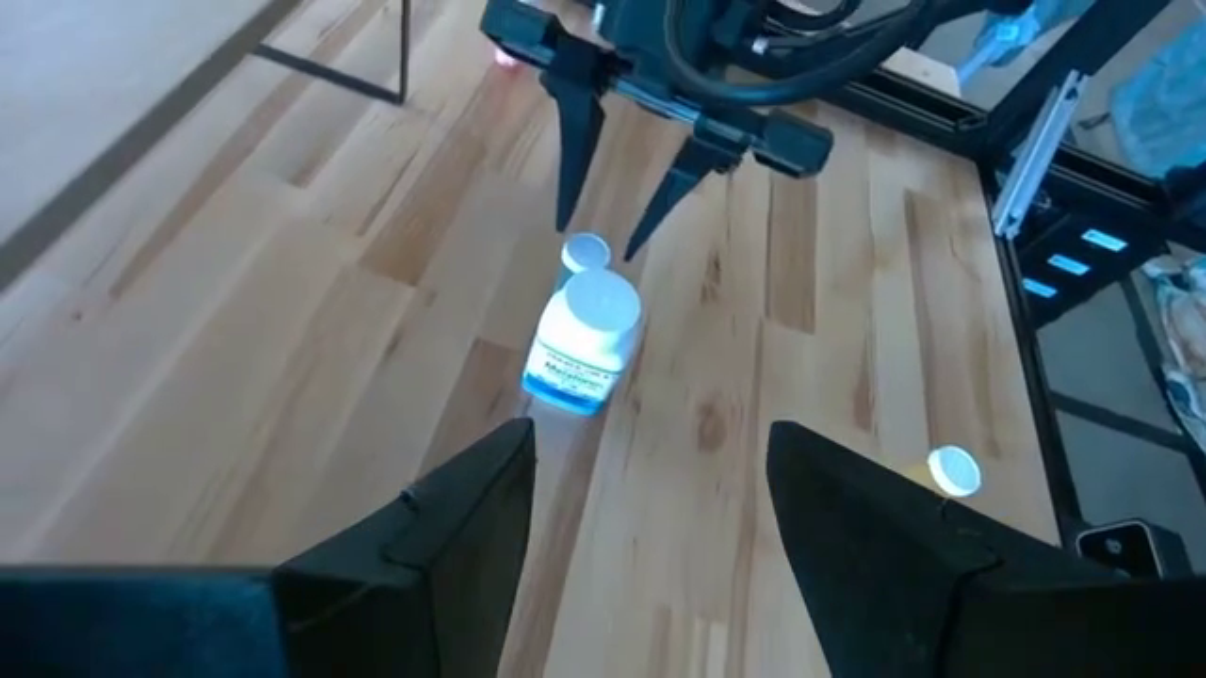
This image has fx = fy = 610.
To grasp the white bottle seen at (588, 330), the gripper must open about 4.8cm.
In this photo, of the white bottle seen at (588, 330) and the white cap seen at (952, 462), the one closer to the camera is the white bottle.
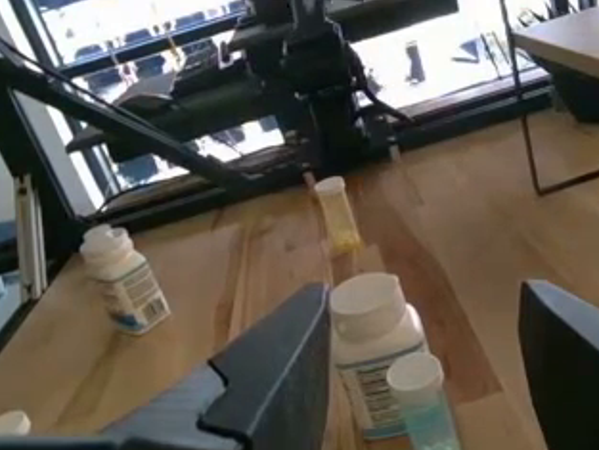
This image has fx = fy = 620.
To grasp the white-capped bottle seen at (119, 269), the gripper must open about 4.0cm.
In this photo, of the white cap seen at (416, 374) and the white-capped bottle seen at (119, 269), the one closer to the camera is the white cap.
